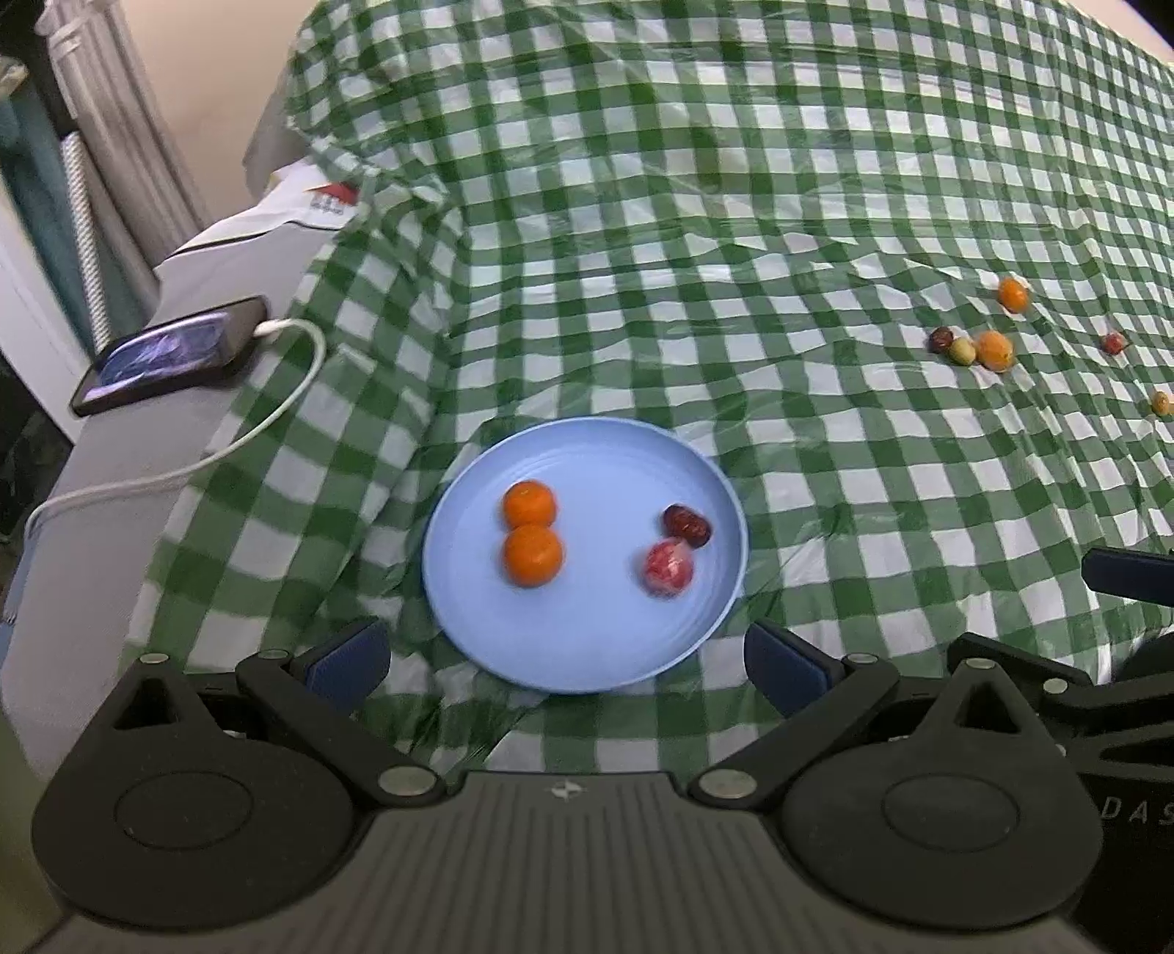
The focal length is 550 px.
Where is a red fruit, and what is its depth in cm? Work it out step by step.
Pixel: (670, 561)
Edges: (668, 539), (668, 595)
Size in pixels = 595 - 539 = 56 px
True size: about 3.3 cm
Depth = focal length * true size / size in pixels = 550 * 3.3 / 56 = 32.4 cm
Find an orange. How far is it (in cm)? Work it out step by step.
Pixel: (532, 551)
Edges: (519, 527), (546, 582)
Size in pixels = sqrt((546 - 519)^2 + (582 - 527)^2) = 61 px
True size: about 3.8 cm
Depth = focal length * true size / size in pixels = 550 * 3.8 / 61 = 34.3 cm
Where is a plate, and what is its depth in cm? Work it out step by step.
Pixel: (588, 630)
Edges: (429, 601), (741, 507)
Size in pixels = sqrt((741 - 429)^2 + (601 - 507)^2) = 326 px
True size: about 20.0 cm
Depth = focal length * true size / size in pixels = 550 * 20.0 / 326 = 33.7 cm
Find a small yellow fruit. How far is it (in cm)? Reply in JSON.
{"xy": [960, 352], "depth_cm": 41.2}
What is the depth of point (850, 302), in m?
0.479
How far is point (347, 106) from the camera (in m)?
0.487
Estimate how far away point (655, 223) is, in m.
0.568
